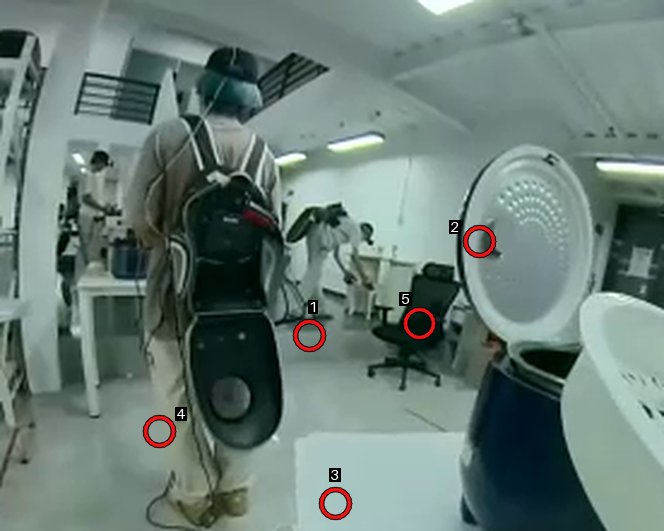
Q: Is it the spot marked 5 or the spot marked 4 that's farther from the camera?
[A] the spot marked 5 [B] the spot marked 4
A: [A] the spot marked 5
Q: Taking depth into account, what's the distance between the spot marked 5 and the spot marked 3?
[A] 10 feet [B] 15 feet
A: [A] 10 feet
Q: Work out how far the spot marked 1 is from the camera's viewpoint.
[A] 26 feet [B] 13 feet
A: [B] 13 feet
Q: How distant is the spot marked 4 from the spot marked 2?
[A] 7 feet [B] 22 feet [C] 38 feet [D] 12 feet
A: [A] 7 feet
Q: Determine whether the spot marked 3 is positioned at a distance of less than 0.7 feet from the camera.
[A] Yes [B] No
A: [B] No
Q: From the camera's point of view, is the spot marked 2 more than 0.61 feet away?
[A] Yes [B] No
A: [A] Yes
